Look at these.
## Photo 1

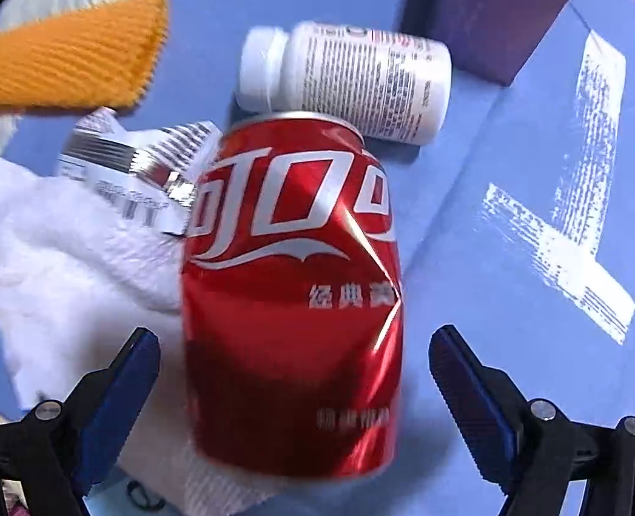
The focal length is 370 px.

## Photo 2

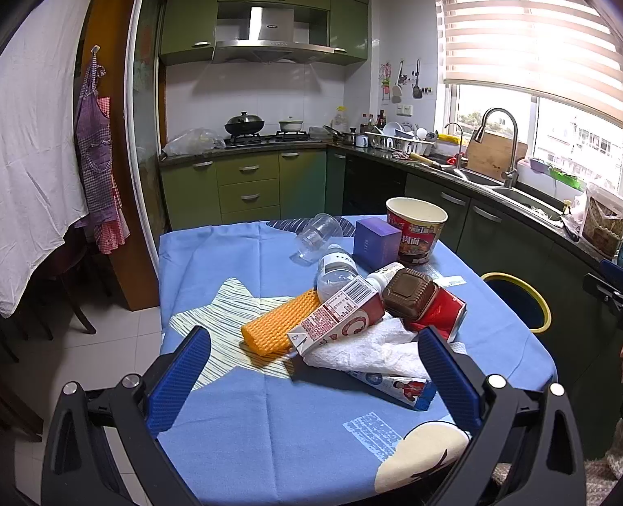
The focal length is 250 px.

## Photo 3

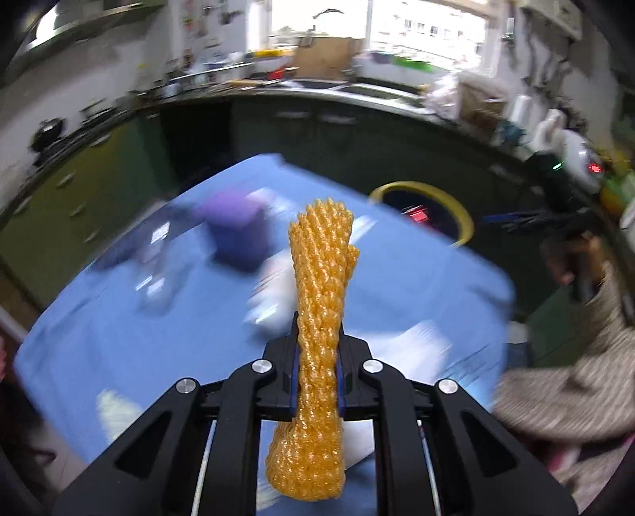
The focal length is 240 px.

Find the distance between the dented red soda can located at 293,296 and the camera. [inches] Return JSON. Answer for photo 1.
{"estimate_in": 3.9}

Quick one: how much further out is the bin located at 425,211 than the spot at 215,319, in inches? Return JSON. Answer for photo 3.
{"estimate_in": 12.6}

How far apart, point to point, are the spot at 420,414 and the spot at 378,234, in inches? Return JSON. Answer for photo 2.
{"estimate_in": 12.2}

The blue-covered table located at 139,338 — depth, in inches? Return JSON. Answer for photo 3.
{"estimate_in": 9.2}

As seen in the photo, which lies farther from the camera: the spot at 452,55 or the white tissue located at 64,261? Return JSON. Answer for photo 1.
{"estimate": "spot at 452,55"}

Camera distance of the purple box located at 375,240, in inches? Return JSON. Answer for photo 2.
{"estimate_in": 17.9}

